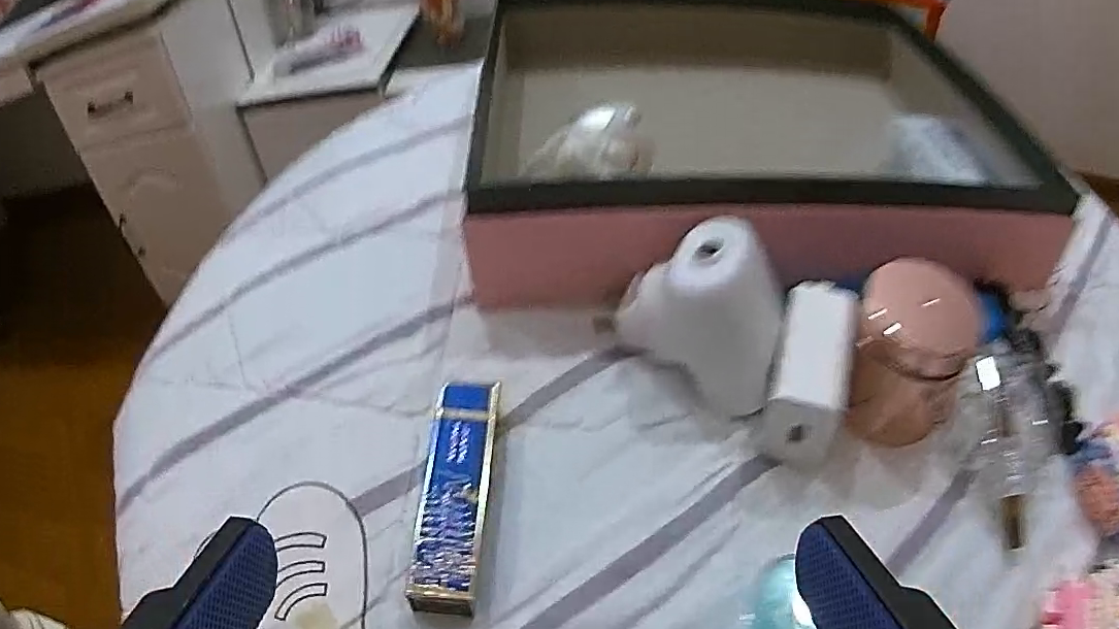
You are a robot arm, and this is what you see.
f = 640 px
Input: If I tell someone standing where the camera is to look left of the pink jar at column 913, row 348 to find the white appliance at column 717, row 306, is that correct advice?
Options: no | yes
Output: yes
Input: Which vertical edge of the frame is the closest one to the pink storage box at column 763, row 255, left or right?
Options: right | left
Output: right
